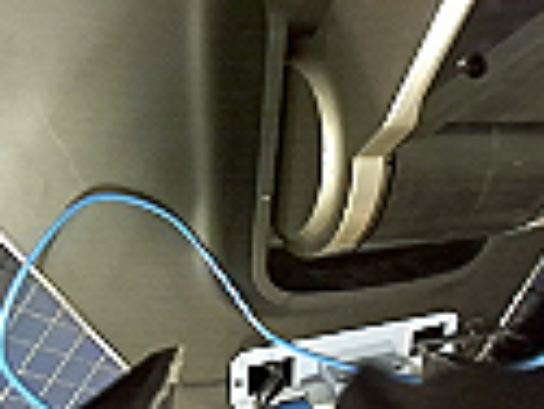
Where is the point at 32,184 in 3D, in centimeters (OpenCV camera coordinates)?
(-14.2, -1.2, 21.7)

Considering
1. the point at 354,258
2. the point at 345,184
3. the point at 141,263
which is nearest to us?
the point at 345,184

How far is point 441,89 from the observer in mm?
164

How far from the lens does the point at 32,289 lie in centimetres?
54.7

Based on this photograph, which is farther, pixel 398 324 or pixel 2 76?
pixel 398 324

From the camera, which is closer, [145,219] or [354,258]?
[145,219]

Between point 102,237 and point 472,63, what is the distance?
0.709 feet

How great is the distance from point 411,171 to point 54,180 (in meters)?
0.200

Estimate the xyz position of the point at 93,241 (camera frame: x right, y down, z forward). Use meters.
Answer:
(-0.114, 0.024, 0.238)

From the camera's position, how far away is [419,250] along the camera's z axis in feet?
1.165

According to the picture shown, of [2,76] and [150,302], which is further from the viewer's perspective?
[150,302]

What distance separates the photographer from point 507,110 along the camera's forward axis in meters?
0.187

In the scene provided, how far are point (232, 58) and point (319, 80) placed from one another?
6.2cm

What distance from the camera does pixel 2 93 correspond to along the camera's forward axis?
0.202 m

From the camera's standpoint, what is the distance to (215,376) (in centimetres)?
29.8

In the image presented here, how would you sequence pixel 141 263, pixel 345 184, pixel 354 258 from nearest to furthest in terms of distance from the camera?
pixel 345 184, pixel 141 263, pixel 354 258

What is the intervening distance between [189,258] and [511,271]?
1.047 feet

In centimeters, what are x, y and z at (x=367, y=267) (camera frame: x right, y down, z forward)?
(7.8, 5.2, 32.7)

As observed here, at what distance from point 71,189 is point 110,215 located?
28mm

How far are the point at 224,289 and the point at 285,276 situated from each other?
0.151ft

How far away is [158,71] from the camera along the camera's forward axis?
234mm

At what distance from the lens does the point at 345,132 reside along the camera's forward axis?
19.4 cm

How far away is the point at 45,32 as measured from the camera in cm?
20.6
